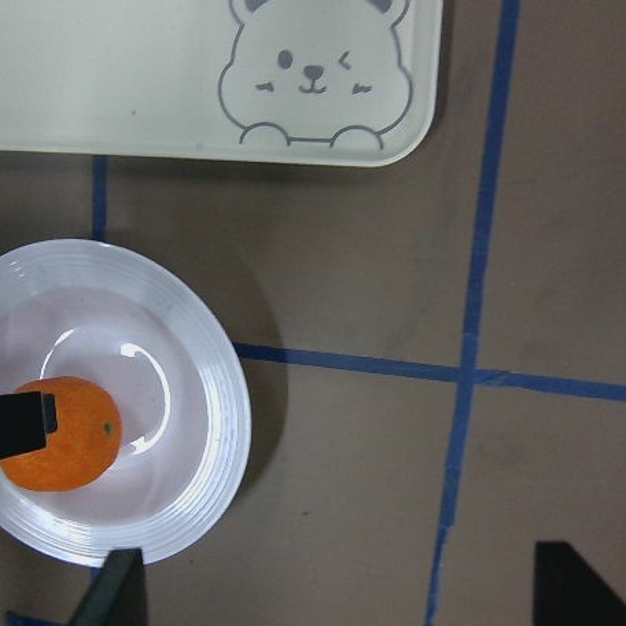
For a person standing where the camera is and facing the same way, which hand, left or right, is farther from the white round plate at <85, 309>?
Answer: right
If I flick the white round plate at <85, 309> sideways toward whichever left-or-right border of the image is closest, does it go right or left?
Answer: left
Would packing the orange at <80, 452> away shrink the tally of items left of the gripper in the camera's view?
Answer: yes
